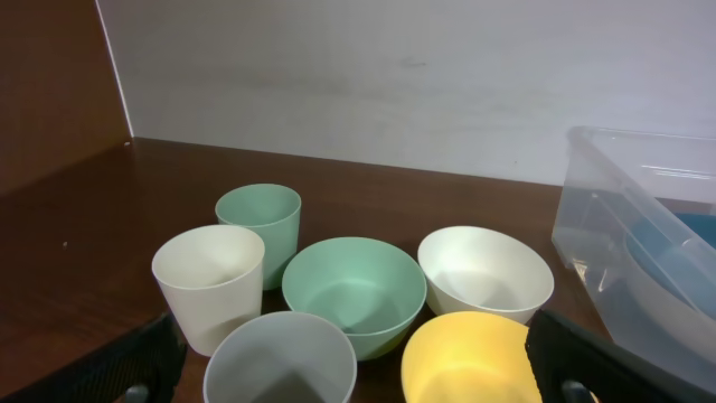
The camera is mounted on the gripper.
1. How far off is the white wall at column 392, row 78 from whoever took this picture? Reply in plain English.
The distance between the lens and the white wall at column 392, row 78 is 57.1 cm.
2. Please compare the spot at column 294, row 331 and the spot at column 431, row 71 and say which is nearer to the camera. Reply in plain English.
Of the two, the spot at column 294, row 331 and the spot at column 431, row 71, the one nearest the camera is the spot at column 294, row 331.
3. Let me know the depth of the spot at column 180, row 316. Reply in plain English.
The distance between the lens and the spot at column 180, row 316 is 26.5 cm.
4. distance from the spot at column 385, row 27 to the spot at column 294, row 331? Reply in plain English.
The spot at column 385, row 27 and the spot at column 294, row 331 are 47.1 cm apart.
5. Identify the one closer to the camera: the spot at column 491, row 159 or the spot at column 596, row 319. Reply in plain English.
Between the spot at column 491, row 159 and the spot at column 596, row 319, the one closer to the camera is the spot at column 596, row 319.
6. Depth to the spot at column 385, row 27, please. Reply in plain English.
The depth of the spot at column 385, row 27 is 53.8 cm.
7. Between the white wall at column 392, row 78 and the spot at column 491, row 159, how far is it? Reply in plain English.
From the spot at column 491, row 159 to the white wall at column 392, row 78 it is 21.0 cm.
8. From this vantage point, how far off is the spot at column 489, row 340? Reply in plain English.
The camera sees the spot at column 489, row 340 at a depth of 28.1 cm.
